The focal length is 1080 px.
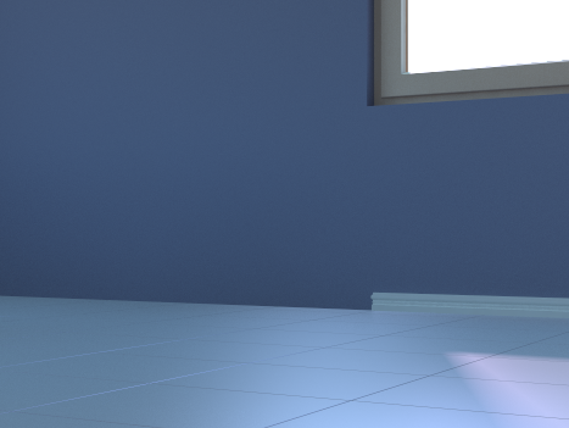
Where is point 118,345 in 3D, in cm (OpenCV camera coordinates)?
(-39, 31, 254)

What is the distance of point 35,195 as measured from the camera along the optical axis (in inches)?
177

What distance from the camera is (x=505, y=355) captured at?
2373 mm

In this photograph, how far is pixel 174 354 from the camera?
2364 millimetres

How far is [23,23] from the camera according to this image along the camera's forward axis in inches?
179

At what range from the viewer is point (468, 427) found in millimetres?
1482

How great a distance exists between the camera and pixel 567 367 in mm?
2162

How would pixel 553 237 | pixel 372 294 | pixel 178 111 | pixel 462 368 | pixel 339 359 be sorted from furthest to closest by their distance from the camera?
pixel 178 111 > pixel 372 294 > pixel 553 237 > pixel 339 359 > pixel 462 368

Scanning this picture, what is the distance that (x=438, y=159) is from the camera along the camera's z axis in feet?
12.1

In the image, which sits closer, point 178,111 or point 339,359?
point 339,359

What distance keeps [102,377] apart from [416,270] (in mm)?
1903

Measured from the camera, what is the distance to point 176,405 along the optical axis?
1654 mm

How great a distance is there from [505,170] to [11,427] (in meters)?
2.42

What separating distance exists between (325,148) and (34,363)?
1.90 metres

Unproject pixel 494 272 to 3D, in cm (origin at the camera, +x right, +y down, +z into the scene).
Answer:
(69, 19, 358)

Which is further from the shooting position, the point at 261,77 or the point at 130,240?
the point at 130,240

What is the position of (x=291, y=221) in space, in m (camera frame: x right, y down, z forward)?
(0.03, 0.03, 3.93)

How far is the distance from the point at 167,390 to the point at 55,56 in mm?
2922

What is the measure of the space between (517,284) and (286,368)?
1612 millimetres

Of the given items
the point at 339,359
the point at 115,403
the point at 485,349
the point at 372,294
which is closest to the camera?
the point at 115,403

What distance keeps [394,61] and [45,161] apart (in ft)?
5.16

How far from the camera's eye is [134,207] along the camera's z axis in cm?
426
